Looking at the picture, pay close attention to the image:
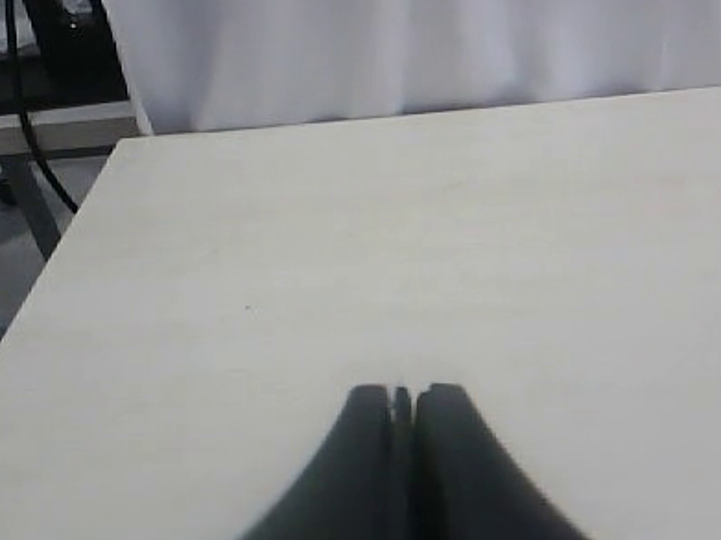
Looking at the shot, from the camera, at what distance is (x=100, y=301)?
1.669ft

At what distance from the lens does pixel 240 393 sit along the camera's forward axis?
428mm

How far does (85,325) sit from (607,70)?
39.8 cm

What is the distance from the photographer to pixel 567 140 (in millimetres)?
610

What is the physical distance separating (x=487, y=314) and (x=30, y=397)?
224 mm

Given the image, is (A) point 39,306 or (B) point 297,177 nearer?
(A) point 39,306

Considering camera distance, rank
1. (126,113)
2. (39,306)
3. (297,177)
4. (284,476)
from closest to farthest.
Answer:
(284,476)
(39,306)
(297,177)
(126,113)

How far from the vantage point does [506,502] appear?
85 millimetres

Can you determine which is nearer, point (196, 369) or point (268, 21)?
point (196, 369)

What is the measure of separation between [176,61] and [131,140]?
0.076 meters

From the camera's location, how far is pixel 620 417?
1.256ft

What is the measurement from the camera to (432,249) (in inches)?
20.22

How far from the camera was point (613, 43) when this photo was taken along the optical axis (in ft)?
2.081

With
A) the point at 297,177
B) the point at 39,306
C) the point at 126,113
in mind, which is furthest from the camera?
the point at 126,113

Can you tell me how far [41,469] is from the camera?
15.88 inches

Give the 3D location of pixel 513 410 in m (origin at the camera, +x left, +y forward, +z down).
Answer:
(-0.067, 0.395, 0.061)

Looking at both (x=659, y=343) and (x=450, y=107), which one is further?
(x=450, y=107)

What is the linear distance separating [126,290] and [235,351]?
0.094 m

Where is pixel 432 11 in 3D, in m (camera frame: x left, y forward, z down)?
(-0.050, 0.620, -0.178)

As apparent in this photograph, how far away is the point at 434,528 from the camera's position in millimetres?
89

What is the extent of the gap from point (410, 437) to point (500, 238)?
1.383ft

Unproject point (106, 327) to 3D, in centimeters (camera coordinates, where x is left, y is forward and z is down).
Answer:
(13.3, 48.8, 3.0)

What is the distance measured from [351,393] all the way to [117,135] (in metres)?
0.387
